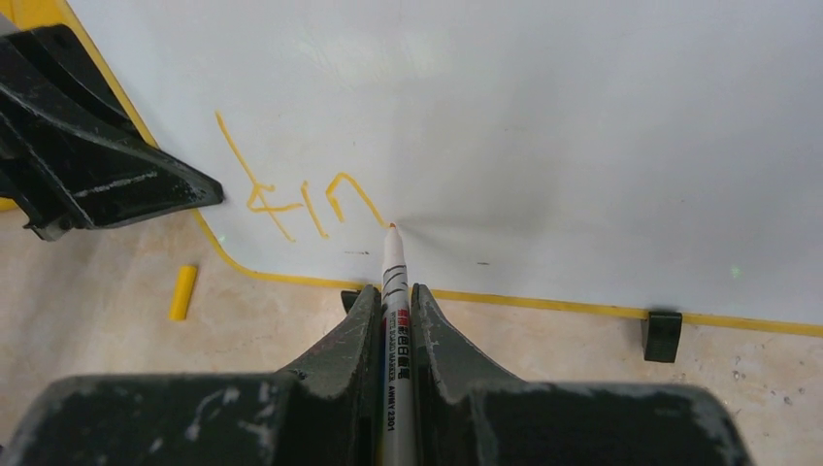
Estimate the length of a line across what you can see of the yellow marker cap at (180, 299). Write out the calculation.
Real size ~ 4.2 cm
Opposite edges: (176, 320), (189, 265)
Apparent size = sqrt((189 - 176)**2 + (320 - 265)**2) = 57 px
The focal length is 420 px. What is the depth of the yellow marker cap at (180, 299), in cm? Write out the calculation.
Depth = focal length * real size / apparent size = 420 * 4.2 / 57 = 30.9 cm
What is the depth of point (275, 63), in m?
0.169
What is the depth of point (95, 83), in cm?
22.4
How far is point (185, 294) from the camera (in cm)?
31.8
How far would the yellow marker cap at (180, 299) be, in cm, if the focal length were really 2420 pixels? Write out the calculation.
Depth = focal length * real size / apparent size = 2420 * 4.2 / 57 = 178.3 cm
